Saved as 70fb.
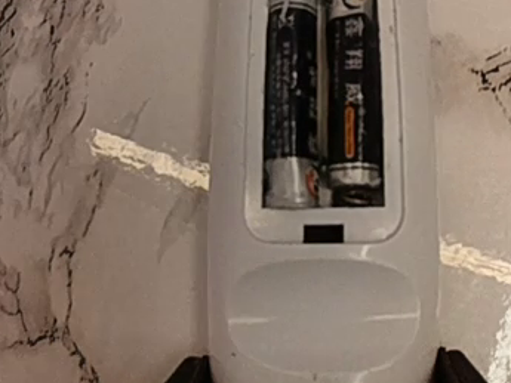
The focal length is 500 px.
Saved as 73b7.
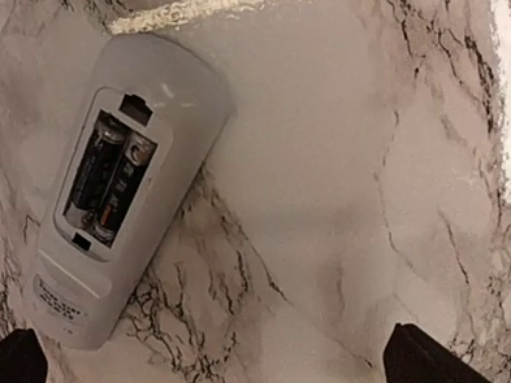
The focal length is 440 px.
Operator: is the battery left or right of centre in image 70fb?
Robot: right
